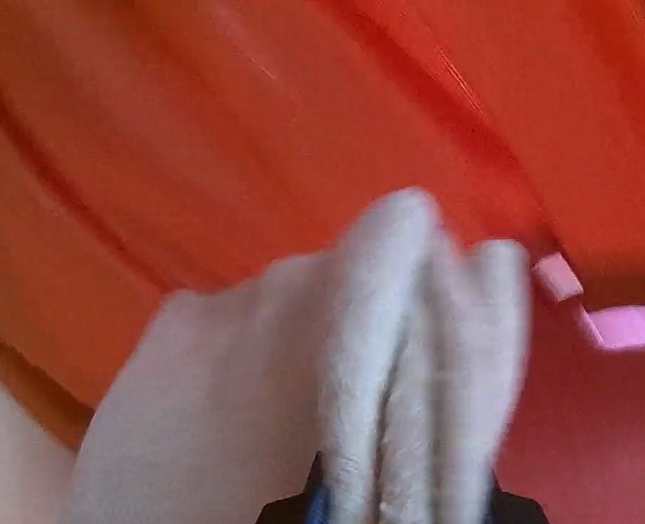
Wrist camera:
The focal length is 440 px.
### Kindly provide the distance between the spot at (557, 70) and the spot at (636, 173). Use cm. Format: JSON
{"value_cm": 9.1}

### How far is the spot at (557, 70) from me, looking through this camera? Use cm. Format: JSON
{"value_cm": 24.3}

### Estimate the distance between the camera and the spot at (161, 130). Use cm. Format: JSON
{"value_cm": 35.8}

